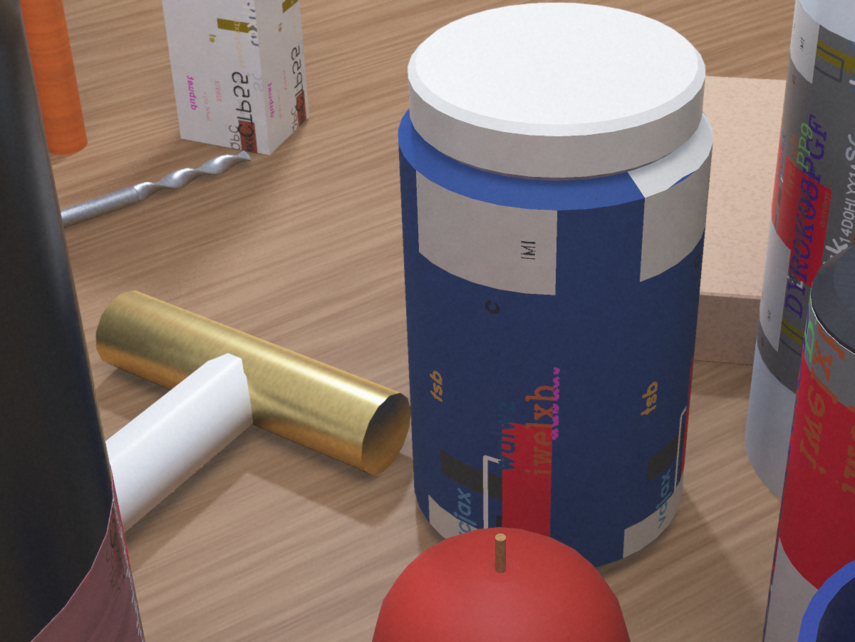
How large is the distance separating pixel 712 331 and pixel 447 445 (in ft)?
0.430

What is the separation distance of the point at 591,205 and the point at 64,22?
33.9 centimetres

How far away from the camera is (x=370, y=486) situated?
1.528 feet

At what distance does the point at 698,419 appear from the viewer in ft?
1.601

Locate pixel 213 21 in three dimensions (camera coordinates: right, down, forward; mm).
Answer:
(-87, -122, 615)

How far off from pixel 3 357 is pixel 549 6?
0.824 ft

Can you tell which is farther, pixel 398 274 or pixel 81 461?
pixel 398 274

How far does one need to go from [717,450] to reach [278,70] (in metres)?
0.265

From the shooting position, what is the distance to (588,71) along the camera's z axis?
37.2 centimetres

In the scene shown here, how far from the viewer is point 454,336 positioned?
39.0cm

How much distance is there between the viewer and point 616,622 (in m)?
0.356

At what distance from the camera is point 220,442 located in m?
0.467

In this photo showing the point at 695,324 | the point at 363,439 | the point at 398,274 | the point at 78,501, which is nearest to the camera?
the point at 78,501

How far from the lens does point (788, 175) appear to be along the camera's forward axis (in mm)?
408

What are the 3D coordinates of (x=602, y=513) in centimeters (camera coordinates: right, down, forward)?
(4.8, 5.3, 41.4)

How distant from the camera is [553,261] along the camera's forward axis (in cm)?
36.5

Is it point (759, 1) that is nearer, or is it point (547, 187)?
point (547, 187)
